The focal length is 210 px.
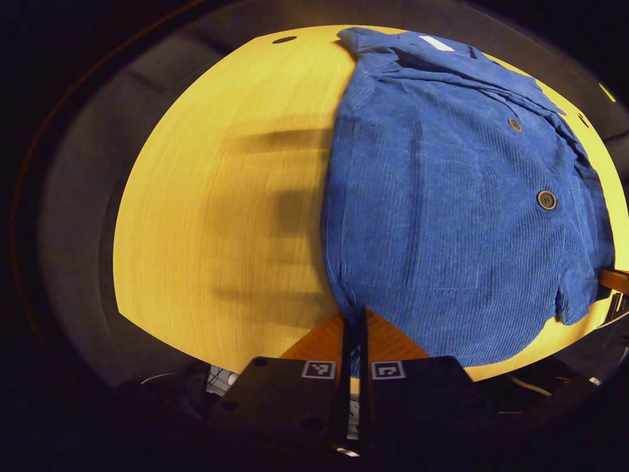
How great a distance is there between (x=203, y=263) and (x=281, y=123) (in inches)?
6.70

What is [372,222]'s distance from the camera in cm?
14.5

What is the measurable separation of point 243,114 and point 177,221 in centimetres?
15.5

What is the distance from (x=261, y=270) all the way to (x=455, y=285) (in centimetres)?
15.0

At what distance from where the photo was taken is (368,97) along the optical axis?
0.162 meters

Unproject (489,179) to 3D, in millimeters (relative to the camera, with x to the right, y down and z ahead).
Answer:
(147, -59, 128)

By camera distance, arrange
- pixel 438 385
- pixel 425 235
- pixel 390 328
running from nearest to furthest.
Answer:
1. pixel 438 385
2. pixel 390 328
3. pixel 425 235

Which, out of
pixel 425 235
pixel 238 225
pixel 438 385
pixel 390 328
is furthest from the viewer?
pixel 238 225

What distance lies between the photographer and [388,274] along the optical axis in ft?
0.449

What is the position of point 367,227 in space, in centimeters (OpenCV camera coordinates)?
(3.8, -0.7, 14.5)

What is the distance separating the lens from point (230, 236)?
0.175 m

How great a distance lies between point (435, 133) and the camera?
0.464 ft

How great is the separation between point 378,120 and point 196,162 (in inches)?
7.81

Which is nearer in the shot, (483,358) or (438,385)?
(438,385)

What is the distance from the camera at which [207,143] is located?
0.203 m

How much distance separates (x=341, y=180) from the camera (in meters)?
0.155

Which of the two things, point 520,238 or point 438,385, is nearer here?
point 438,385

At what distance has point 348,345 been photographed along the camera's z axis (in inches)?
3.82

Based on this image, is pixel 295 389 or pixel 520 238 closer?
pixel 295 389

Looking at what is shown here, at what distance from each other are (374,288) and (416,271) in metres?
0.033

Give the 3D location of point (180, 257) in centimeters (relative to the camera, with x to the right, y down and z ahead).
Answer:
(-14.3, 2.4, 18.8)

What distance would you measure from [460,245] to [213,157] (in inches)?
9.98

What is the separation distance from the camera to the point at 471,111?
131mm
